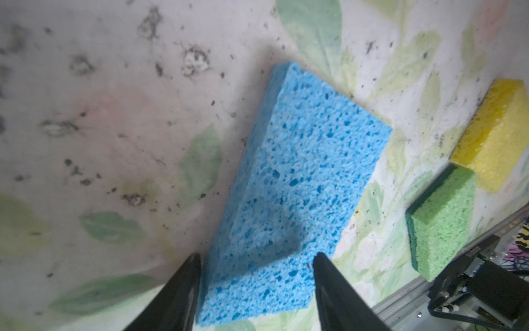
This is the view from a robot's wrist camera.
The arm's lateral step to align the jaws with the blue sponge @ <297, 177> is 2cm to the right.
In the pointing direction, the distance still to close between the jaws and the blue sponge @ <297, 177> is 1cm.
In end-effector coordinates, the vertical delta from the gripper's pointing axis to the blue sponge @ <297, 177> is 4cm up.
